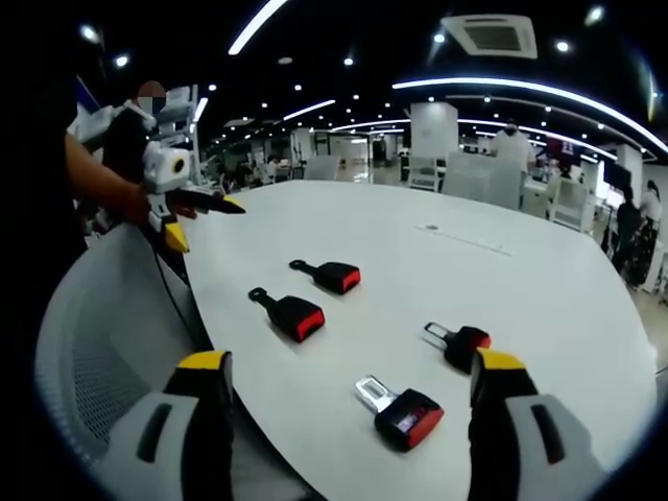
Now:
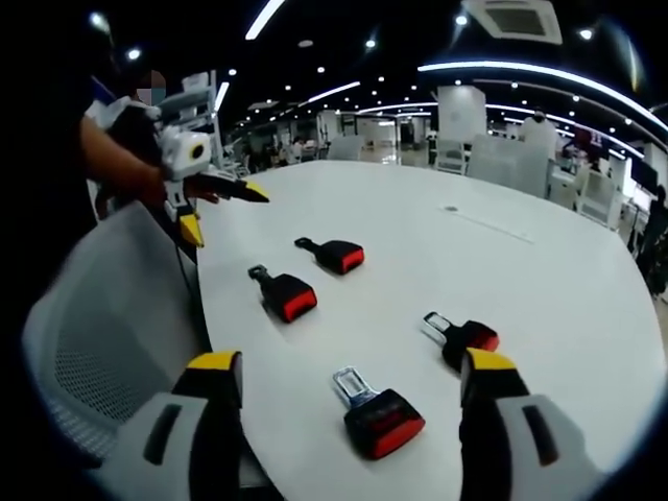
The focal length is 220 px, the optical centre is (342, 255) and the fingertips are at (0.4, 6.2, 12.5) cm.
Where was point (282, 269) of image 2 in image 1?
[284, 292]
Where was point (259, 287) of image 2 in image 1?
[265, 310]
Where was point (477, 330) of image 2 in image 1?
[472, 334]
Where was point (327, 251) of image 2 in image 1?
[324, 272]
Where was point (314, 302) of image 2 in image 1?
[322, 321]
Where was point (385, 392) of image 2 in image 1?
[406, 392]
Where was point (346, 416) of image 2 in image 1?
[373, 417]
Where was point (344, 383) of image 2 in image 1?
[366, 389]
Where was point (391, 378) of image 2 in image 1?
[405, 381]
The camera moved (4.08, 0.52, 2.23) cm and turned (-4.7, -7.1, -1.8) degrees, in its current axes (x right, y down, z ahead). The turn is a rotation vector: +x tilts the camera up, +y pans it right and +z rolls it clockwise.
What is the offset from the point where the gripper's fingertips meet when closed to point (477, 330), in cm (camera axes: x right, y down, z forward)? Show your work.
Same point in image 1: (472, 334)
Lens distortion: too large to triangulate
Depth by eye ≈ 17.8 cm
Right of the camera ≈ 13.2 cm
Down from the camera ≈ 7.3 cm
From the fingertips = (right, down, depth) − fingertips = (13.2, 7.3, 17.8) − (0.4, 6.2, 12.5) = (12.8, 1.1, 5.3) cm
Would the fingertips close on that exact spot? no
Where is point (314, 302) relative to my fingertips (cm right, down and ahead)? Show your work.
Same point in image 1: (322, 321)
Lens distortion: small
Without the rotation = (322, 321) rotated by (4.7, 7.1, 1.8) degrees = (348, 301)
Parallax in x = 348 − 314 = 34 px
Pixels from centre = 348 − 342 = 6 px
Depth = (focal length × move right − pixels from centre × move ahead) / parallax = (220 × 4.08 − 6 × 2.23) / 34 = (897.6 − 13.38) / 34 = 884.22 / 34 = 26.0 cm
Right of the camera = (x − centre x) × depth / focal length = (314 − 342) × 26.0 / 220 = -3.3 cm
Down from the camera = (y − centre y) × depth / focal length = (302 − 255) × 26.0 / 220 = 5.6 cm
From the fingertips = (right, down, depth) − fingertips = (-3.3, 5.6, 26.0) − (0.4, 6.2, 12.5) = (-3.7, -0.6, 13.5) cm
Would the fingertips close on that exact spot? no
